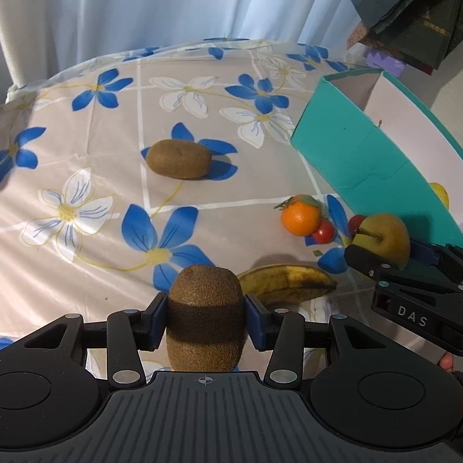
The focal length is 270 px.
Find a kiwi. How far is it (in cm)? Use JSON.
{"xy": [182, 160], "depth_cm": 25.4}
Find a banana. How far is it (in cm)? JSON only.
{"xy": [279, 282], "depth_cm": 21.3}
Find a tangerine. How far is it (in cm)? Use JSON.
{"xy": [301, 214], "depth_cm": 24.2}
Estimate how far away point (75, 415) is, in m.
0.044
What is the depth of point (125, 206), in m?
0.264
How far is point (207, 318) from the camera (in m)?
0.123
